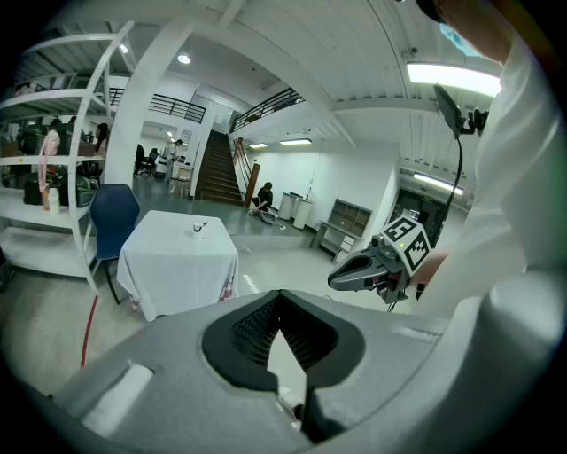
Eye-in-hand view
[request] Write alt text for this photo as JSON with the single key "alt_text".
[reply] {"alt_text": "Fisheye view from a gripper in a large indoor workspace, with a cloth-covered table, a blue chair, metal shelves and a staircase in the background."}
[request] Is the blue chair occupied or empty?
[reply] The blue chair is empty.
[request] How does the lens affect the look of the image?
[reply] The wide fisheye lens bends straight lines and leaves dark, rounded corners.
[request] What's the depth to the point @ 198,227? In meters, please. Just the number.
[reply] 0.72
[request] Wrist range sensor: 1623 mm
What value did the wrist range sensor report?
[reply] 1623 mm
